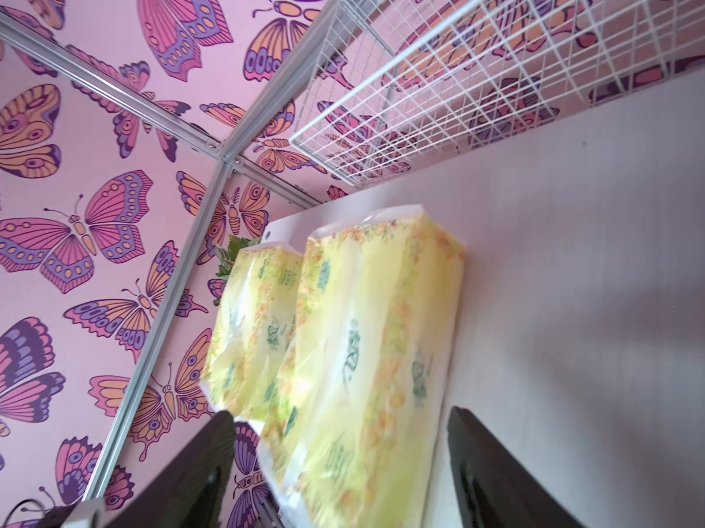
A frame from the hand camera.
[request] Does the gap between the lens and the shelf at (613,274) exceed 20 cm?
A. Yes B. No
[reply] B
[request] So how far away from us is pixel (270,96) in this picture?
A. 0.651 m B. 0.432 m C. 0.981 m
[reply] B
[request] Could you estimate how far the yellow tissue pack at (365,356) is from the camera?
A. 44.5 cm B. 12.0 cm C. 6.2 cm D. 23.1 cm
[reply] B
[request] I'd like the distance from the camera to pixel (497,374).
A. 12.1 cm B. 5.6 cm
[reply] A
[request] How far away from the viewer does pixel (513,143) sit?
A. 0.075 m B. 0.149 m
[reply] B
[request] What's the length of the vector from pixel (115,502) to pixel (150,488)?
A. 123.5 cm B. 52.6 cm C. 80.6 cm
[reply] C
